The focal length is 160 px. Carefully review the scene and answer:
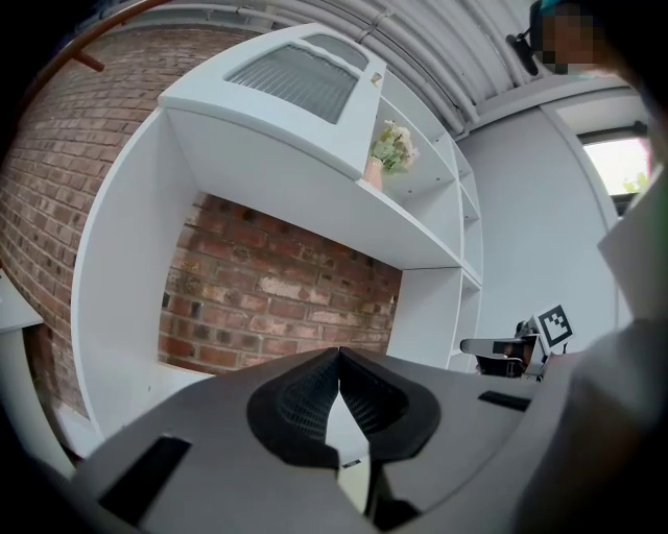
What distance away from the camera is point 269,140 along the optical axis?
0.156 m

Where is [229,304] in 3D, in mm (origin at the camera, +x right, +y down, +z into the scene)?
(-289, 99, 379)

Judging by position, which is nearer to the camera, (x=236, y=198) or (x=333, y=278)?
(x=236, y=198)

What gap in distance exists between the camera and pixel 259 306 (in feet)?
1.376

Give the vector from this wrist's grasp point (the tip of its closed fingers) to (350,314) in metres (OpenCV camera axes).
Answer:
(0.047, 0.118, 0.454)

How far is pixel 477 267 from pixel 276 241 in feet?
2.621

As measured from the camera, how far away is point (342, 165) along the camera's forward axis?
183mm

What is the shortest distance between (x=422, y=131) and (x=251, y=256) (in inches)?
34.32

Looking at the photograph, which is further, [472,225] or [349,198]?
[472,225]

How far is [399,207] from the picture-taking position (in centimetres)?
25.4

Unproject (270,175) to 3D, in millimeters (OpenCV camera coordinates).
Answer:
(-104, -150, 225)

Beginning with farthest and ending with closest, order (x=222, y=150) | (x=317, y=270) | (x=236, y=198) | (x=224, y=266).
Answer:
(x=317, y=270), (x=224, y=266), (x=236, y=198), (x=222, y=150)

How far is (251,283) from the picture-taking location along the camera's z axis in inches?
16.20

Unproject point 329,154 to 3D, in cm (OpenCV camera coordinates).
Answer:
(-0.7, -14.0, 17.1)

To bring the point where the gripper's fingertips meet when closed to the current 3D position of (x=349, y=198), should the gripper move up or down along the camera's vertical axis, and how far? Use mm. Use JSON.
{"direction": "up", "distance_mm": 168}

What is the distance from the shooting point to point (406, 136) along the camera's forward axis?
1.024ft

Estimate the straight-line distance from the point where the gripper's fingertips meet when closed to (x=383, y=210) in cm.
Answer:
22.6

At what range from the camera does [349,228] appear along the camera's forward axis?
0.361 meters

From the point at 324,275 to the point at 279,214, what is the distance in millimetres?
244

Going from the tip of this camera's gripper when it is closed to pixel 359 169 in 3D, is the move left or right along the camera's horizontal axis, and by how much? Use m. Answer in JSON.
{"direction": "right", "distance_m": 0.025}

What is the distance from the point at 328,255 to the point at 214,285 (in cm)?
35.5

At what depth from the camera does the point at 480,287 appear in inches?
20.19

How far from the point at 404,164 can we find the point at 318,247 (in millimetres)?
356

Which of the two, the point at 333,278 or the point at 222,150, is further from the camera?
the point at 333,278

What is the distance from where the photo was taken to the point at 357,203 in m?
0.259

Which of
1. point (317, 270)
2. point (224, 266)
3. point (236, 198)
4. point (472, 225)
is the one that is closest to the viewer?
point (236, 198)

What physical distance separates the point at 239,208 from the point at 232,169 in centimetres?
20.8
